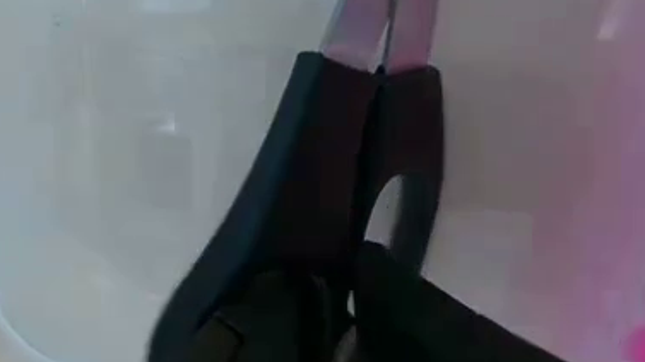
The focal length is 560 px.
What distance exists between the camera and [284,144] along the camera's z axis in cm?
8.7

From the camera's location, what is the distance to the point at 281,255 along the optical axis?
0.288 ft

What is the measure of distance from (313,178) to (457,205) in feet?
0.137

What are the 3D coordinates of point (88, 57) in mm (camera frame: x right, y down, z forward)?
(-55, -29, 124)

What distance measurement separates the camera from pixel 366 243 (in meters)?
0.108

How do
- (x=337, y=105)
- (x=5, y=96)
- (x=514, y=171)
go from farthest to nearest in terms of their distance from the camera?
(x=5, y=96), (x=514, y=171), (x=337, y=105)

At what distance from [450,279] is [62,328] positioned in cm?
11.6

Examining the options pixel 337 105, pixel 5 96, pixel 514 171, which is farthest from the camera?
pixel 5 96

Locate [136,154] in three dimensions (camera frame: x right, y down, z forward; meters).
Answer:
(-0.046, -0.007, 0.132)

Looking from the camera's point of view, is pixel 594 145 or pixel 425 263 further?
pixel 425 263

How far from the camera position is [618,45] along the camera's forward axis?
9.9cm

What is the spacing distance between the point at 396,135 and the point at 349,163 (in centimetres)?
1.3

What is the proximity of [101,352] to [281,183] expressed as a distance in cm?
11.1

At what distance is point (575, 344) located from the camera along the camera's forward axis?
0.120m

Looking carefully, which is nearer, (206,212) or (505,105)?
(505,105)

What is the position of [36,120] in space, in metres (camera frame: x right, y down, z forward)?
(-0.073, -0.015, 0.134)

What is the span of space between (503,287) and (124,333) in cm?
10.5

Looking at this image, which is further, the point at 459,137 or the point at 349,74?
the point at 459,137

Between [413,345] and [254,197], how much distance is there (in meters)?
0.032

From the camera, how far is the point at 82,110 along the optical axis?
130mm

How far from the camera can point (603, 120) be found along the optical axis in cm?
10.4

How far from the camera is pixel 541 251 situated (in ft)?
0.373

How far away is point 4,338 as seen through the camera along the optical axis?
6.72 inches
